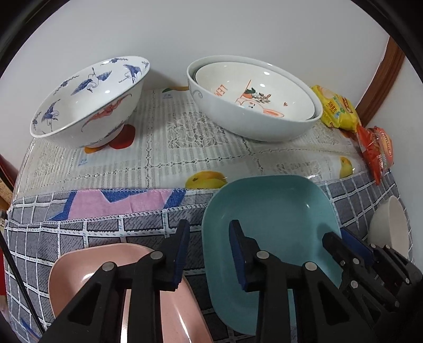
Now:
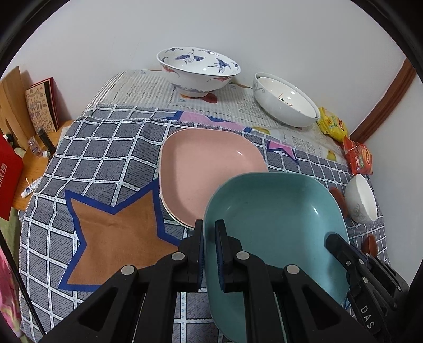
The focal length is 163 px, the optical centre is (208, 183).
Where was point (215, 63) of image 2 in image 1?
[126, 73]
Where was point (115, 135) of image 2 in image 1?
[27, 252]
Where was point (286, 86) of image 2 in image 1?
[253, 66]
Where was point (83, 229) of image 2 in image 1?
out of view
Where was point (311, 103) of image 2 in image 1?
[300, 86]
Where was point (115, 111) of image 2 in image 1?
[24, 208]
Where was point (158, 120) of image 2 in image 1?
[50, 225]
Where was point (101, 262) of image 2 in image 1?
out of view
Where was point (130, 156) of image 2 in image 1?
[39, 290]
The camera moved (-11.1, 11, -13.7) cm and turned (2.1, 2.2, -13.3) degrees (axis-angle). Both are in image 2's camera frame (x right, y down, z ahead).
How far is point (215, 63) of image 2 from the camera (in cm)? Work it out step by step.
Match in image 1: (126, 73)
Lens distortion: too large to triangulate
Depth by eye ≈ 32.6 cm
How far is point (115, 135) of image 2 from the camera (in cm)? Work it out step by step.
Match in image 1: (27, 252)
Lens distortion: too large to triangulate
Depth by eye ≈ 21.3 cm
